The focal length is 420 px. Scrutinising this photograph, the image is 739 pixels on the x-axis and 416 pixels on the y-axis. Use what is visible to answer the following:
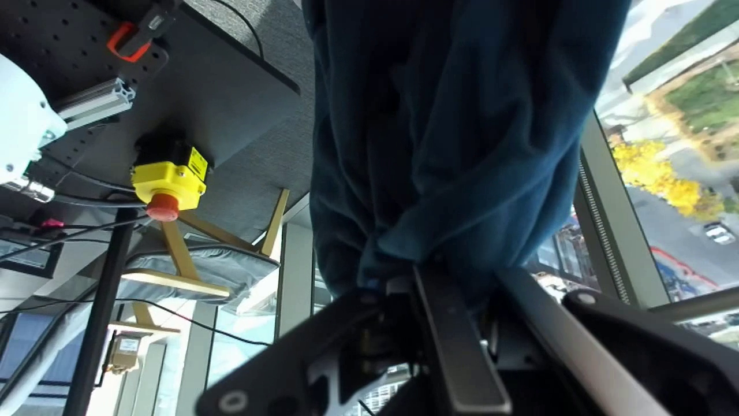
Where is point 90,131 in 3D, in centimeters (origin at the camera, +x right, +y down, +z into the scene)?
(-35.0, -9.9, 52.8)

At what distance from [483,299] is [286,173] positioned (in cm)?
183.3

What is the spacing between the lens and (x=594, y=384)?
0.080 m

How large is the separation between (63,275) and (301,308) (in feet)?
3.183

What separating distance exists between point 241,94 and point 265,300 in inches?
73.95

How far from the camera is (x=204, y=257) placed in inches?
68.55

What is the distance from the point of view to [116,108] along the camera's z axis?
47.2cm

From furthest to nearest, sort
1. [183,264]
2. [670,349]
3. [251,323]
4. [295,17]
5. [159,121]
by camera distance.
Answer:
1. [251,323]
2. [183,264]
3. [295,17]
4. [159,121]
5. [670,349]

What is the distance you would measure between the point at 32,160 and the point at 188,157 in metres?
0.166

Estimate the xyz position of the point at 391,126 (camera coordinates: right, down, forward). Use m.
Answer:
(0.007, -0.029, 0.145)

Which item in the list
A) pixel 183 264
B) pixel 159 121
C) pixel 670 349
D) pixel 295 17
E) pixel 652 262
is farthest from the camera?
pixel 183 264

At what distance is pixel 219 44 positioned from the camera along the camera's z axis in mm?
450

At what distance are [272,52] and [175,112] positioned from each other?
2.967 ft

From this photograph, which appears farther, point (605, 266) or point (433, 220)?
point (605, 266)

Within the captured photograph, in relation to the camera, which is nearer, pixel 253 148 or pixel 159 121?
pixel 159 121

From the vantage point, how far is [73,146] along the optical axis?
0.547 metres

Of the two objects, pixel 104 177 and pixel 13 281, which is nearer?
pixel 104 177

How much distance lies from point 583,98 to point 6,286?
1.071 m

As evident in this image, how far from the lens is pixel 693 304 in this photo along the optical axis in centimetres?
70.6

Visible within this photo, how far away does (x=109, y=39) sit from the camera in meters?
0.425

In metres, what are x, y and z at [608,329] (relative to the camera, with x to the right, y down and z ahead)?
(0.063, 0.032, 0.113)

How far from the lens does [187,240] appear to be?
1.761m

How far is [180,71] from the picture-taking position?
1.568ft
